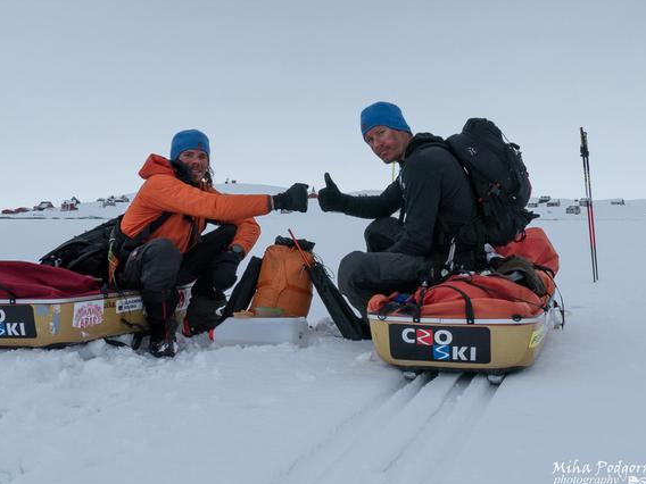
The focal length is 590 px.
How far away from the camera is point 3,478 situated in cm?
188

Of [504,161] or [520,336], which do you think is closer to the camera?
[520,336]

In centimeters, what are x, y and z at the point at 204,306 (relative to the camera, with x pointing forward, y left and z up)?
(460, 93, -50)

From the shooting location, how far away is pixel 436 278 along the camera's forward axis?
3.51 metres

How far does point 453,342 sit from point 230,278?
216cm

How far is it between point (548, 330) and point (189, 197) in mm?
2527

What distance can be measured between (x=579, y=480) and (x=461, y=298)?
119 centimetres

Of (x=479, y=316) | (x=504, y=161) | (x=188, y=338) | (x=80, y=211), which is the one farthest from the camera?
(x=80, y=211)

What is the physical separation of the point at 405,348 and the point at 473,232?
40.5 inches

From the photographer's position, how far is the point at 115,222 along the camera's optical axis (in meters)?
4.62

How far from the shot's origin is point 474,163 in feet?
11.5

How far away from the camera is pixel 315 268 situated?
4279mm

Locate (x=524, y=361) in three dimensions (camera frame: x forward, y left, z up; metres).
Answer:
(2.97, -1.01, -0.60)

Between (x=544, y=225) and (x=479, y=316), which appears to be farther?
(x=544, y=225)

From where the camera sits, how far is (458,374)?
309 cm

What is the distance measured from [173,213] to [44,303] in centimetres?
113

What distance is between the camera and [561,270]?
8998 millimetres

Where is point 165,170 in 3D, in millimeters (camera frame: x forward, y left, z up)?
(4151, 1118, 505)

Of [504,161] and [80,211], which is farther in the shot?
[80,211]

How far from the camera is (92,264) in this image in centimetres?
426

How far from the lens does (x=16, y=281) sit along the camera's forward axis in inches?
137

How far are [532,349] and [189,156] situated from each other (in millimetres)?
2773

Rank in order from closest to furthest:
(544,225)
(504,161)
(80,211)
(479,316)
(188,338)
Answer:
(479,316) < (504,161) < (188,338) < (544,225) < (80,211)
